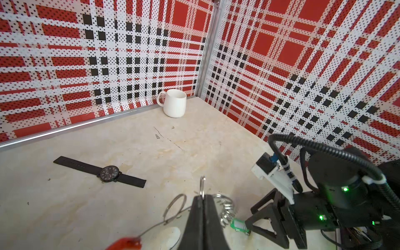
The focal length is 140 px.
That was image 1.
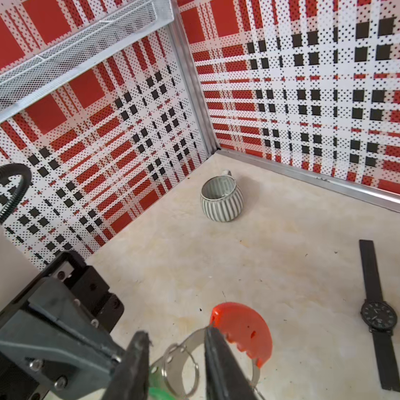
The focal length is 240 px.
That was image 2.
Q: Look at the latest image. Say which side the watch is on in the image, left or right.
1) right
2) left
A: 1) right
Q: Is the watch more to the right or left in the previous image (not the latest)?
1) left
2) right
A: 1) left
